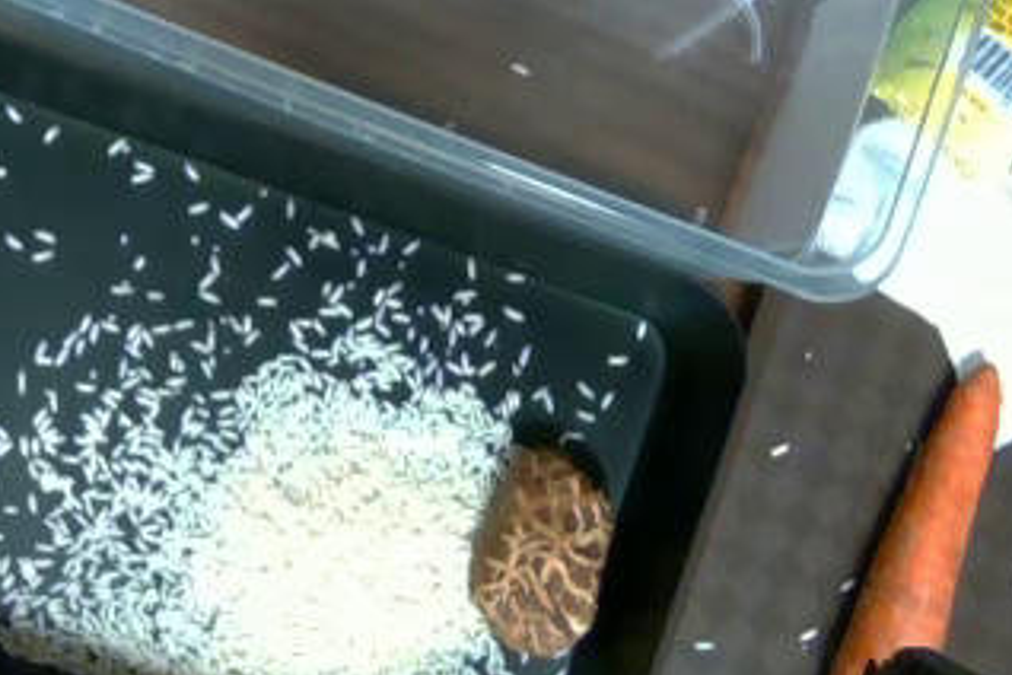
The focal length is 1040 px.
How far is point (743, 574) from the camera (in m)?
0.345
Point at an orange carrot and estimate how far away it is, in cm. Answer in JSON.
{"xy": [918, 565], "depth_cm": 33.3}
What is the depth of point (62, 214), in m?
0.328
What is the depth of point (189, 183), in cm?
33.2
